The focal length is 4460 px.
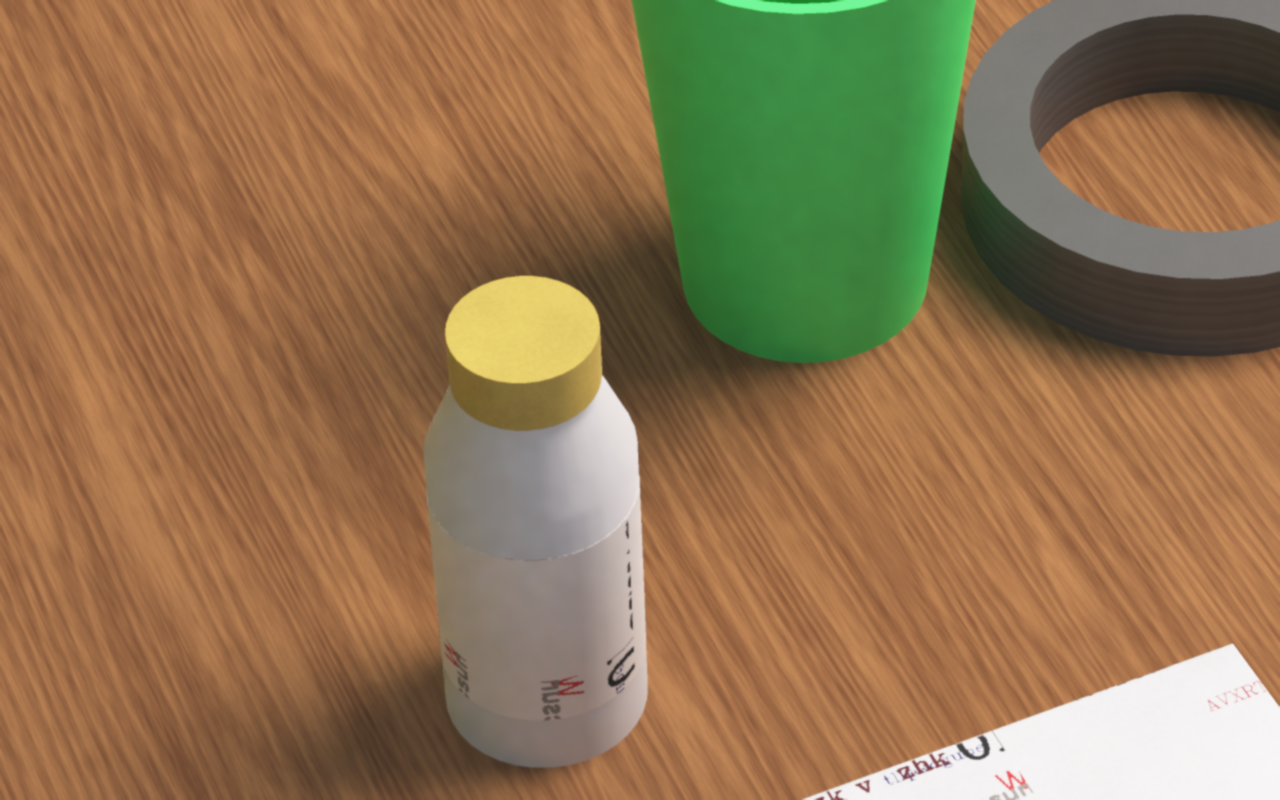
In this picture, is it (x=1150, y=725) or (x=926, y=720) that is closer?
(x=1150, y=725)

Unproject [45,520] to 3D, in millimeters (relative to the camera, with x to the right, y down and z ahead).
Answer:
(-131, 26, 980)

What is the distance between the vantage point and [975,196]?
1023mm

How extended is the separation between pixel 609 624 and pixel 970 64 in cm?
23.4

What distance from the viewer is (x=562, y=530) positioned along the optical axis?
0.876 meters

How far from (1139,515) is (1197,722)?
137 mm

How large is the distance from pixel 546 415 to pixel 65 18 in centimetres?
28.7

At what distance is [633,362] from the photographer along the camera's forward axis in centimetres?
100.9

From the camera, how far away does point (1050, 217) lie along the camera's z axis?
100.4 cm

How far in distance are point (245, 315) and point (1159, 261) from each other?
0.209 metres

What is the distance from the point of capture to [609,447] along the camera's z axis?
0.876m

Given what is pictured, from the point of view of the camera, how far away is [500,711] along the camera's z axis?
3.001 feet

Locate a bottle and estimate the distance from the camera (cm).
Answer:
[535, 530], 87.4 cm

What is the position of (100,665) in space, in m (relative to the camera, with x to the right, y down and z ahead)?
(-0.115, 0.056, 0.949)

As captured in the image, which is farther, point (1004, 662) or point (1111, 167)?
point (1111, 167)

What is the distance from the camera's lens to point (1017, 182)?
3.323ft

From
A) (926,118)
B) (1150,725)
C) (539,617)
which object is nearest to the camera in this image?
(1150,725)

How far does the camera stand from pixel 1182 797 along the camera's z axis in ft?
2.708
